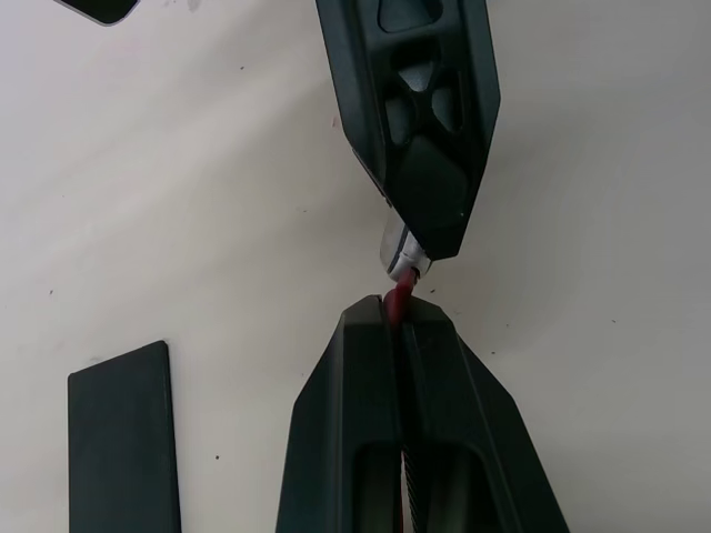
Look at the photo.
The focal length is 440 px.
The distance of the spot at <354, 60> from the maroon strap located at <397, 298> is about 4.2 centimetres.
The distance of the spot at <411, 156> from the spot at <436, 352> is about 3.3 centimetres.
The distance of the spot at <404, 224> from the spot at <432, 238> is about 0.7 centimetres.
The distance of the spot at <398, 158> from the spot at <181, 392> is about 18.0 centimetres.
